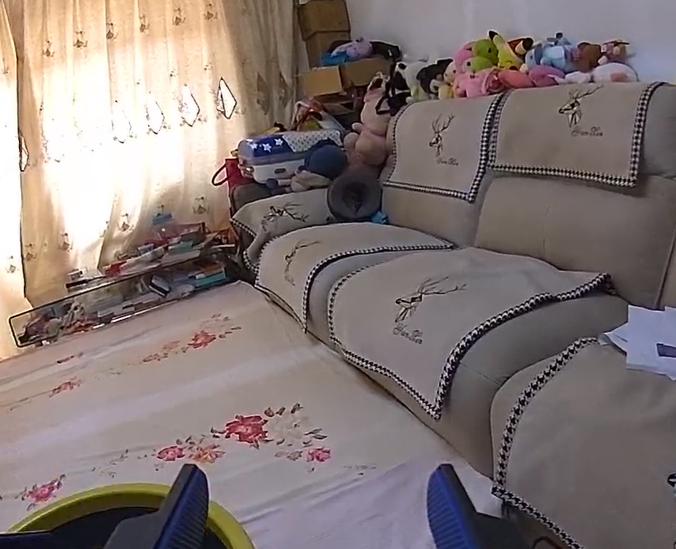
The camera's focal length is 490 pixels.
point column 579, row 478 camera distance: 0.6 m
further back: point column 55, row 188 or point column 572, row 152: point column 55, row 188
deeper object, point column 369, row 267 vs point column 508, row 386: point column 369, row 267
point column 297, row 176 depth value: 2.2 m
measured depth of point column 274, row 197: 2.2 m
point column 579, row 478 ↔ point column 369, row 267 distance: 0.9 m
